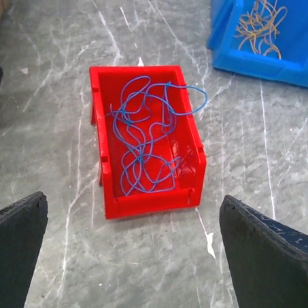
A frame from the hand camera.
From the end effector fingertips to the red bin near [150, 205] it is 20.7 centimetres.
